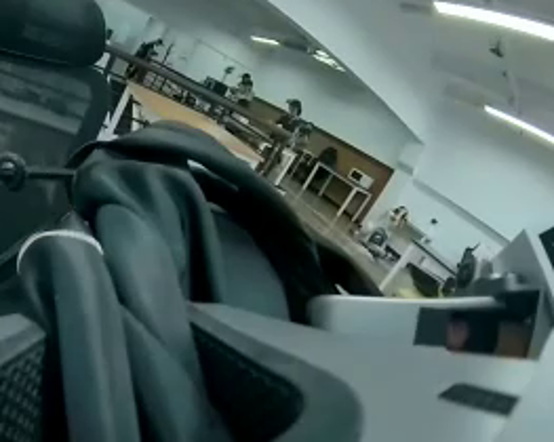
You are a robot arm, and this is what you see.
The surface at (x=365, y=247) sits 5.64 meters from the camera.
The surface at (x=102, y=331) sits 0.08 meters from the camera.
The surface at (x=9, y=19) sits 0.31 meters from the camera.
